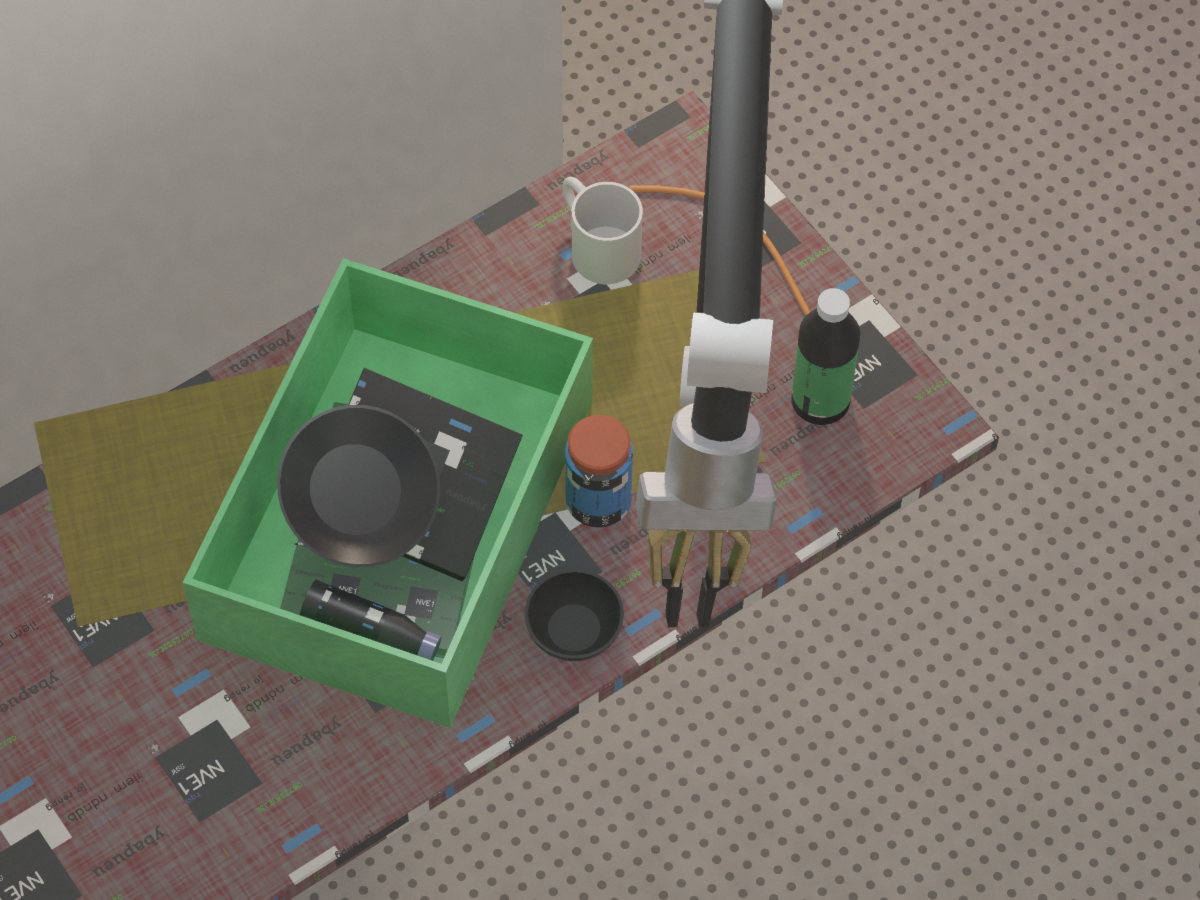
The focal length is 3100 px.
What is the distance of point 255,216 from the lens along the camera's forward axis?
344.1 centimetres

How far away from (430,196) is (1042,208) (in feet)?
3.270

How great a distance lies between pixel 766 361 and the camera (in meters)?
2.383

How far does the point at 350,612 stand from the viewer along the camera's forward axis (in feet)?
9.472

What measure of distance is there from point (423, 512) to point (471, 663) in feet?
0.489

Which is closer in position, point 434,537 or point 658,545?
point 658,545

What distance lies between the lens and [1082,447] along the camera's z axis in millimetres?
4039

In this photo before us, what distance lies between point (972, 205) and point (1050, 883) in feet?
3.241

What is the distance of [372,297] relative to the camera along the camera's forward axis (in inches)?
120.11

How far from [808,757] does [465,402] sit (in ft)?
3.086

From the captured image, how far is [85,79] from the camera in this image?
3.069 metres

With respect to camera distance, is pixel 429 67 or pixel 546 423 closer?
pixel 546 423

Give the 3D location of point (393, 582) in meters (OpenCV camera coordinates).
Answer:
(-0.197, 0.126, 2.954)

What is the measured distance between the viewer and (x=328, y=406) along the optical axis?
10.082 feet

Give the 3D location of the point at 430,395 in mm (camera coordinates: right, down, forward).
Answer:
(-169, -54, 3080)

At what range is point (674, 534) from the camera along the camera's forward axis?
8.209 ft

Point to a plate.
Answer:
(358, 486)

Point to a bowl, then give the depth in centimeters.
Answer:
[574, 615], 295.9 centimeters

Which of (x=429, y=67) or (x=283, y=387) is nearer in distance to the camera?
(x=283, y=387)
